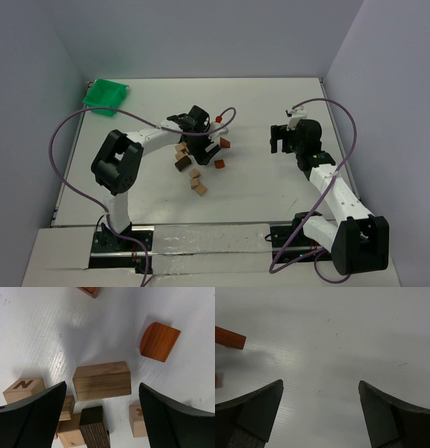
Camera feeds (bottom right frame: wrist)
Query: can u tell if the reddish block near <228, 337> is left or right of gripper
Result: Aligning the TCP with the reddish block near <228, 337> requires a shift to the left.
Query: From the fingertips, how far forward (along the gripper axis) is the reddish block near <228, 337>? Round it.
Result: The approach-axis offset between the TCP and the reddish block near <228, 337> is 5 inches.
